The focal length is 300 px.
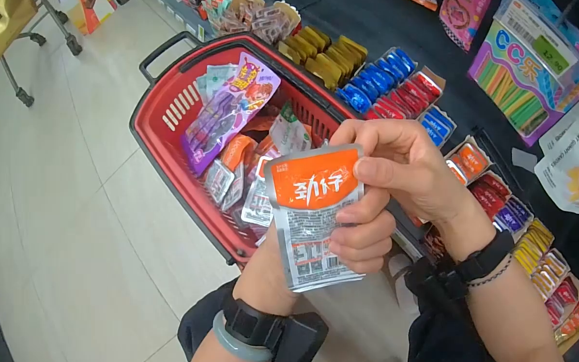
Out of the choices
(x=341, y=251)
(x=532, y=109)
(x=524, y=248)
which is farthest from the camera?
(x=524, y=248)

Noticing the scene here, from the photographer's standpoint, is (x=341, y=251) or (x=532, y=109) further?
(x=532, y=109)

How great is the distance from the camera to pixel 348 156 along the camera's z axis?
200 millimetres

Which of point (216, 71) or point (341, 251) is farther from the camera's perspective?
point (216, 71)

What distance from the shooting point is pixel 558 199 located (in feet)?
1.00

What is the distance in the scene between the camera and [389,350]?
68.6 cm

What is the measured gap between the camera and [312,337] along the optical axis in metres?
0.23

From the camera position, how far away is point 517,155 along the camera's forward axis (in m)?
0.61

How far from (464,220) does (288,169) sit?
16.2cm

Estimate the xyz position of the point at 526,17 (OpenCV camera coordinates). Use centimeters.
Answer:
(20.9, -15.5, 17.6)

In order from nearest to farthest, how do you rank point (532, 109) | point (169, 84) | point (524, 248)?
point (532, 109) < point (524, 248) < point (169, 84)

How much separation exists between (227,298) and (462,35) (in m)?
0.56

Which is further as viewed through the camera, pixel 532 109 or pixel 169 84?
pixel 169 84

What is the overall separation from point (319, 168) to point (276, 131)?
0.37 m

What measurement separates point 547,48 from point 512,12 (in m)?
0.05

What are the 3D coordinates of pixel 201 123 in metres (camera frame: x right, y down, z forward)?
(-0.197, -0.128, 0.634)

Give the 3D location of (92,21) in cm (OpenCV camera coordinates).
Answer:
(-105.8, -84.0, 115.2)

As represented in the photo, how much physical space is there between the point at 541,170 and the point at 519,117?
10.5 cm

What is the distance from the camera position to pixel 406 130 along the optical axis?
0.22 metres

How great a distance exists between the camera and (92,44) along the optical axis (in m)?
1.17

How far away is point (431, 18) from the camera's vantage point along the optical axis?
71.0cm

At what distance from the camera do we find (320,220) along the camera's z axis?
0.22 meters

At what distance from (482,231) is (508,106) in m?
0.31
